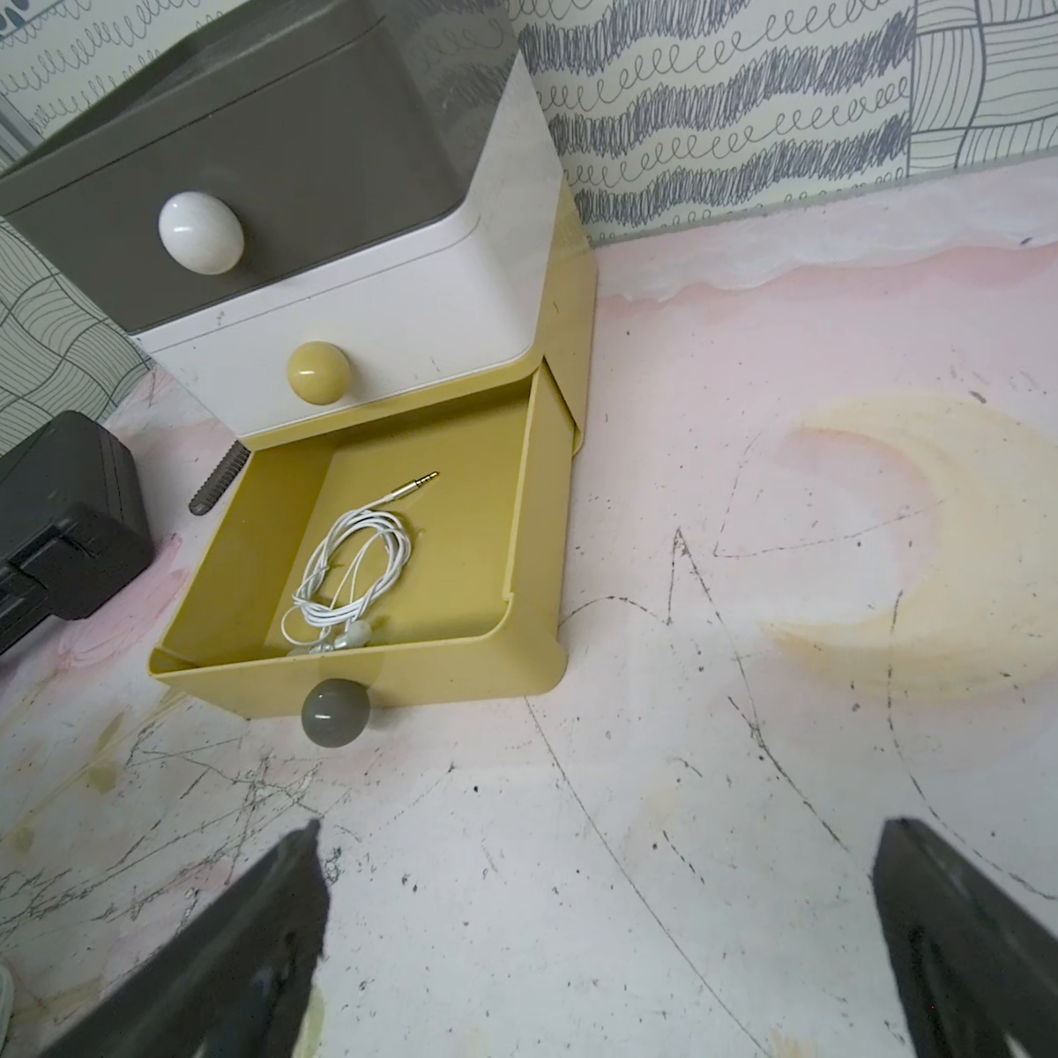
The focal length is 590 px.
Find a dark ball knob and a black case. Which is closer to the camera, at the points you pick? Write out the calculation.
Dark ball knob: at (338, 703), depth ≈ 26.3 cm
Black case: at (33, 545), depth ≈ 39.5 cm
Compare the depths: 26.3 < 39.5
Answer: dark ball knob
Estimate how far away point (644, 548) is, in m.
0.302
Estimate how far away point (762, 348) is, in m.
0.356
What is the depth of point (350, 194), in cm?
23.7
